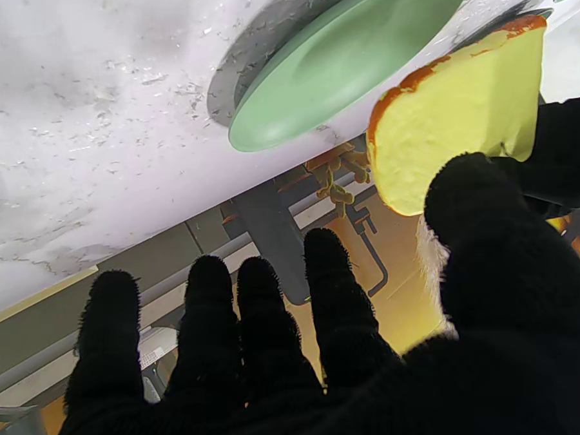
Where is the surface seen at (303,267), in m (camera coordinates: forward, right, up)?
(0.616, 0.022, -0.086)

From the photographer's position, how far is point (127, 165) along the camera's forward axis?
234 millimetres

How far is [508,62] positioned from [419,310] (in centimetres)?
59.2

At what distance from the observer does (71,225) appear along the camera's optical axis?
27.7 cm

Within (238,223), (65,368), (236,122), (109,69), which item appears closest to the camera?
(109,69)

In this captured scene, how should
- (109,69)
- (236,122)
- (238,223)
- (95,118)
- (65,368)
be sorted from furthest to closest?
(238,223) → (65,368) → (236,122) → (95,118) → (109,69)

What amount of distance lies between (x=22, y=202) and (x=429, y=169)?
0.262 metres

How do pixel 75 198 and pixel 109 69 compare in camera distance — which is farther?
pixel 75 198

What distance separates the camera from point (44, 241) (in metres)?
0.277

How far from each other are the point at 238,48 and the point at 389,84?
0.294 meters

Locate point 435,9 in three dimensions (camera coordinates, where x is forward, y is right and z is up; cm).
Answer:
(23.0, 9.4, 13.4)

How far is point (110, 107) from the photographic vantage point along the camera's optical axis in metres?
0.163

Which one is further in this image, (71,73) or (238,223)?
(238,223)

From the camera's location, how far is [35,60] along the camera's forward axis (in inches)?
4.50

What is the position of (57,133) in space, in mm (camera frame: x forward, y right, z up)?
(158, -109, 40)

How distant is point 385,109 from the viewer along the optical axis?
202 millimetres

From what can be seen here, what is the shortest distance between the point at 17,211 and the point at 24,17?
14.9 centimetres

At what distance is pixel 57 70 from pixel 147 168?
13.7 cm

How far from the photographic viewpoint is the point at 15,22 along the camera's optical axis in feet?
0.321

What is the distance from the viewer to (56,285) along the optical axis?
43.6cm

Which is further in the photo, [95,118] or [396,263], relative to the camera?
[396,263]

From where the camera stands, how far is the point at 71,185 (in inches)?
8.40

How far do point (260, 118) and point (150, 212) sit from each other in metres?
0.191
